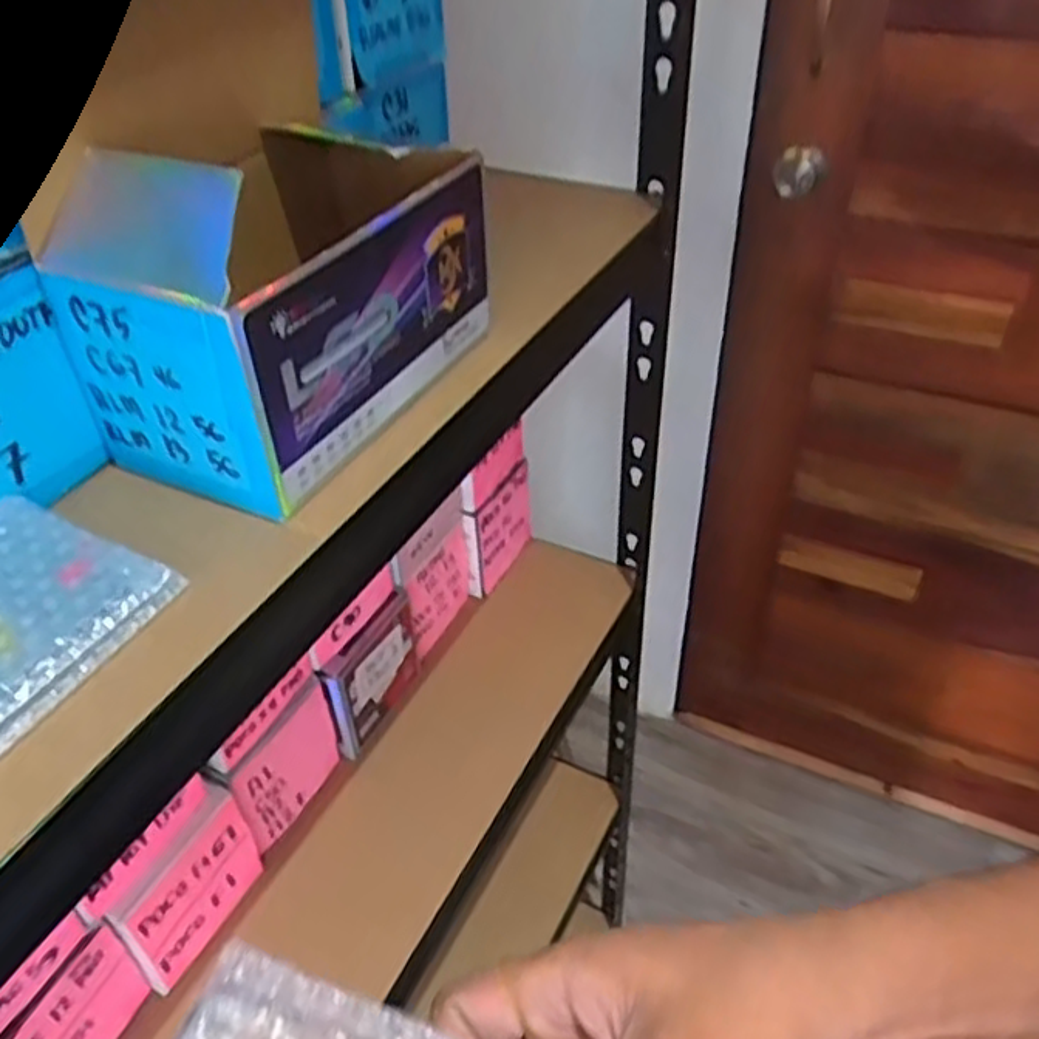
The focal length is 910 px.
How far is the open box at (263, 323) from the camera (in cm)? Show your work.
Edge pixels: (48, 303), (490, 303)
Real span ≈ 19.3 cm
Span in the image = 490 − 48 = 442 px
Depth = focal length × real span / span in the image = 910 × 19.3 / 442 = 39.7 cm
